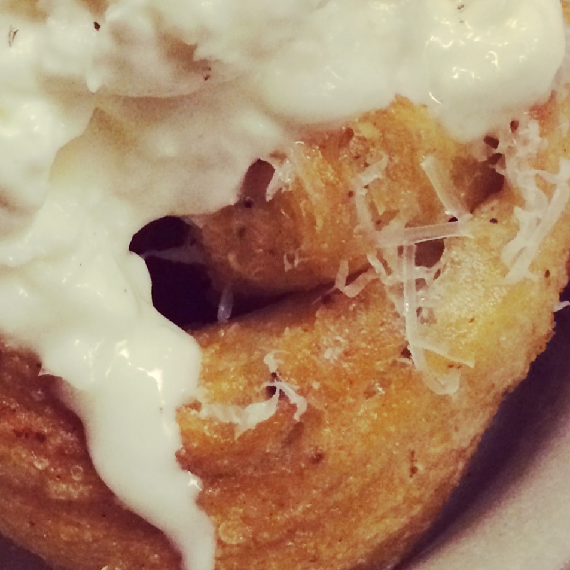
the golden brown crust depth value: 21 cm
